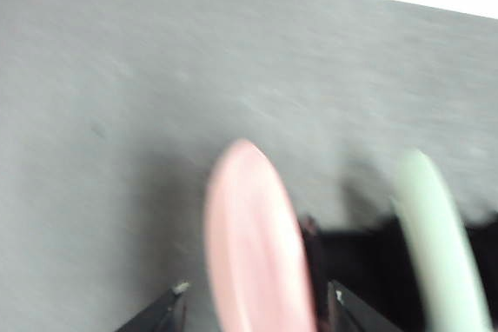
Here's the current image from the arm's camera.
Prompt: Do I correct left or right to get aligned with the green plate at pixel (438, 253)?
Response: Right.

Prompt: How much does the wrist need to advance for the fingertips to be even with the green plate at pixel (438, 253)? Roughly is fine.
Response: Approximately 13 cm.

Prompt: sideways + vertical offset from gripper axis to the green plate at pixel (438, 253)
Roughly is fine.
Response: 12 cm right, 6 cm down.

